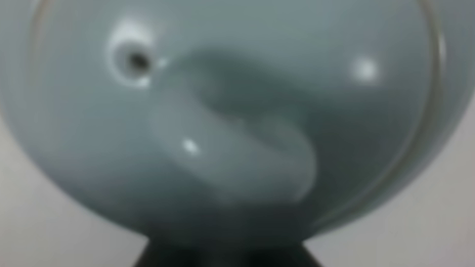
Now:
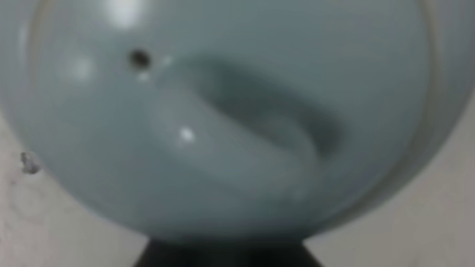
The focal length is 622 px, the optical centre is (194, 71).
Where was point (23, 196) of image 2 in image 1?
out of view
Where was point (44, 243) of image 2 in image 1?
out of view
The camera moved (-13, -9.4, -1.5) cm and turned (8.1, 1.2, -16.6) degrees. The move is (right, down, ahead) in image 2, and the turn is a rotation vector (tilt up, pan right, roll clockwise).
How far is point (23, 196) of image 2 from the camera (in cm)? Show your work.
In image 1: out of view, so can't triangulate
Depth by eye ≈ 27.6 cm
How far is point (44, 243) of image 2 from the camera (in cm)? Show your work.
In image 1: out of view, so can't triangulate
Depth by eye ≈ 27.6 cm
